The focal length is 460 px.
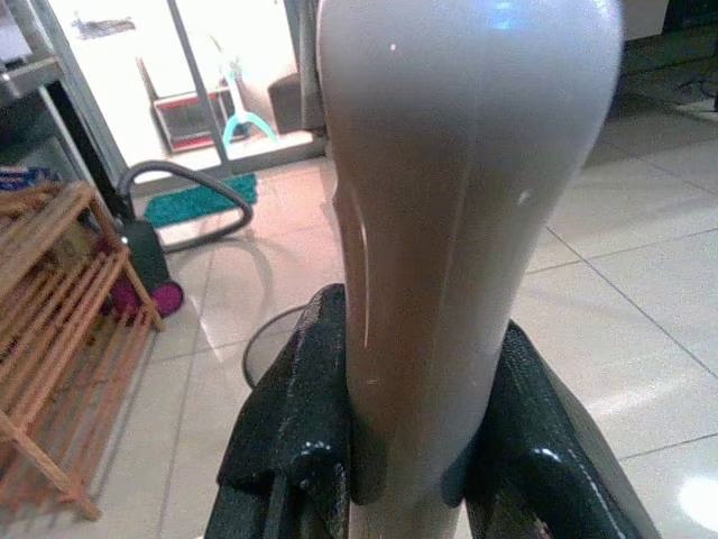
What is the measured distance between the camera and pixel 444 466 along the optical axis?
0.207 feet

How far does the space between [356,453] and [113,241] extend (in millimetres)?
1188

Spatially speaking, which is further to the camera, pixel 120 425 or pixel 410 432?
pixel 120 425

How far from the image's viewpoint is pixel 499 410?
6.4 centimetres

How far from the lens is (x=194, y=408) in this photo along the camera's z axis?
100.3 cm

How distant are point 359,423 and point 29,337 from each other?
1054 mm

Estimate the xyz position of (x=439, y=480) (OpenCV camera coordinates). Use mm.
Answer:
(11, 30, 65)

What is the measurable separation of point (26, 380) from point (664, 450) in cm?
113.7

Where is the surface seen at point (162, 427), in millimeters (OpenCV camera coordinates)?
(-427, 337, 975)

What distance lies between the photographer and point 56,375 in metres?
0.795

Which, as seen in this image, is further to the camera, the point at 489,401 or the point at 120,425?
the point at 120,425

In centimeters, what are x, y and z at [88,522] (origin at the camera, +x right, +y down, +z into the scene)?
(-49.7, 45.9, 83.0)

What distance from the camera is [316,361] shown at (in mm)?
65

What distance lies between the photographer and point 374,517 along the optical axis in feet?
0.237

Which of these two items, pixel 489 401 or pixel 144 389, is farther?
pixel 144 389

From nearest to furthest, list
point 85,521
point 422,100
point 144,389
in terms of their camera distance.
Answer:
point 422,100 → point 85,521 → point 144,389

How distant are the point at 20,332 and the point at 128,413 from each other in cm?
27.5

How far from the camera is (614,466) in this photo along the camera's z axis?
0.064m

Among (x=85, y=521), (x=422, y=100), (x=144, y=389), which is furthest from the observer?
(x=144, y=389)

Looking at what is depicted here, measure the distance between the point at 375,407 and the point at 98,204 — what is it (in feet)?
3.835

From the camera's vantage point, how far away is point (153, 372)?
1.118 meters

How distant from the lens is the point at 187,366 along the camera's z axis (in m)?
1.115

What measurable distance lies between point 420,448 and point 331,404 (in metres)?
0.013
